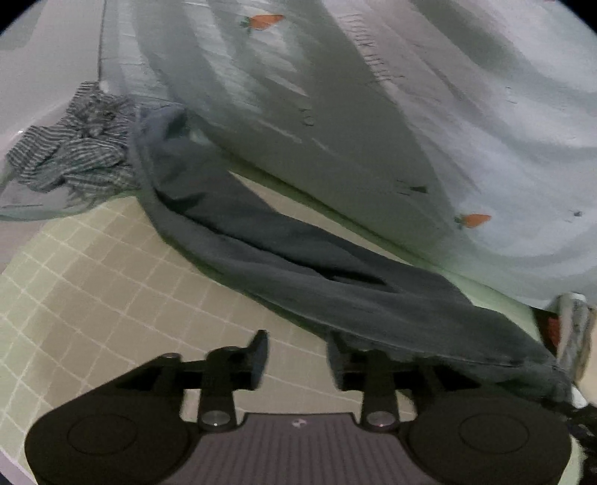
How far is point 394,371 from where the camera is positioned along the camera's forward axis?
0.274 feet

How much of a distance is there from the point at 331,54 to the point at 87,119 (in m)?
0.447

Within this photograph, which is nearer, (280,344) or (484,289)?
(280,344)

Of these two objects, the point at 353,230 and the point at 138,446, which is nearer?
the point at 138,446

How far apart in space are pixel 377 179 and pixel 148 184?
0.369 m

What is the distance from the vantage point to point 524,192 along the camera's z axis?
0.368 metres

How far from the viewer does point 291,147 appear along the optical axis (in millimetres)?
444

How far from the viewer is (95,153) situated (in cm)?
34.3

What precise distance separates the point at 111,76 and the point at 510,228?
999mm

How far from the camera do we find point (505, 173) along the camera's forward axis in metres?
0.359

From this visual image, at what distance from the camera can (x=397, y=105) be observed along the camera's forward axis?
33.8 centimetres

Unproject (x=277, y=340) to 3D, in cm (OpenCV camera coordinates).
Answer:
(-2.0, 9.3, 31.7)

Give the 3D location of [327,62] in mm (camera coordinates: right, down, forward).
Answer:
(48, -291, 330)

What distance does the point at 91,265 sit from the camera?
11.61 inches

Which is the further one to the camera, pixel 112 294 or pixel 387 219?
pixel 387 219

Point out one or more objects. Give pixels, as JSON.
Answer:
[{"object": "jeans", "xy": [298, 257]}]

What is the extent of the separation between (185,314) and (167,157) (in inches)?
10.79

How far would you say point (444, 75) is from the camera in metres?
0.290
